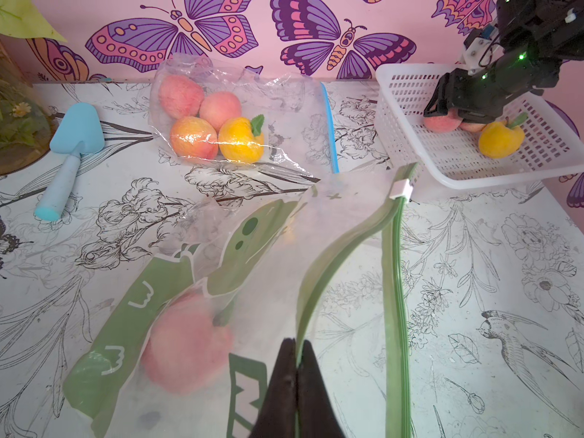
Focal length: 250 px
Q: camera to the surface at (85, 21) distance pls
A: about 410 millimeters
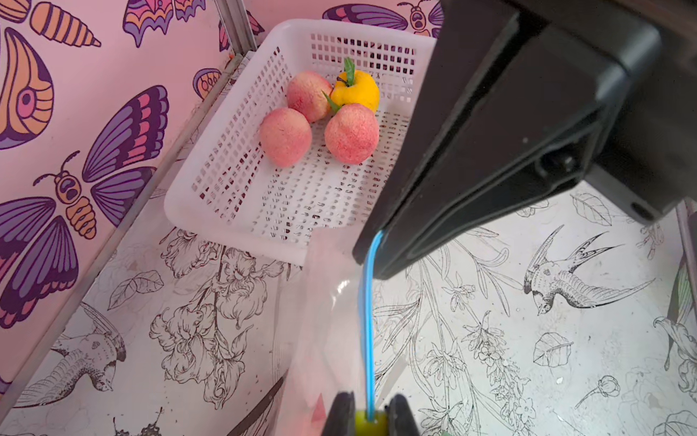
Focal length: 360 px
Q: camera to the surface at (84, 411) distance pls
A: about 401 millimeters
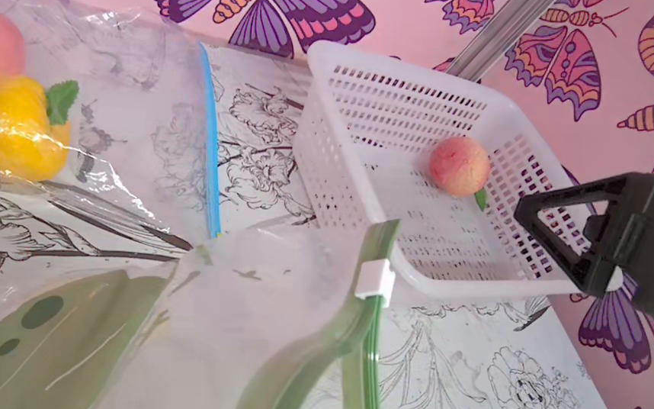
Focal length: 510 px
Q: camera to the surface at (12, 212) distance pls
A: about 350 millimeters
